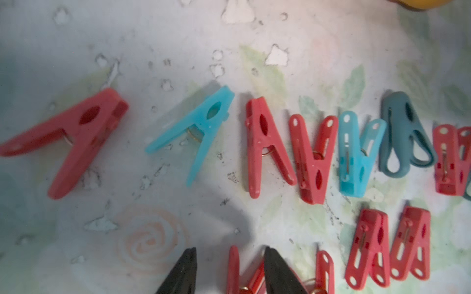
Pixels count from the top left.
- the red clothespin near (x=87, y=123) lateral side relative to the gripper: left
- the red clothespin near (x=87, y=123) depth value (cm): 8.1
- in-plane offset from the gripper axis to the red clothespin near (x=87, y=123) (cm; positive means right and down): -7.1, -6.5
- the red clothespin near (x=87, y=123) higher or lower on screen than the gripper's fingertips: higher
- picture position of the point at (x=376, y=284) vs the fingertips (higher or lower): lower
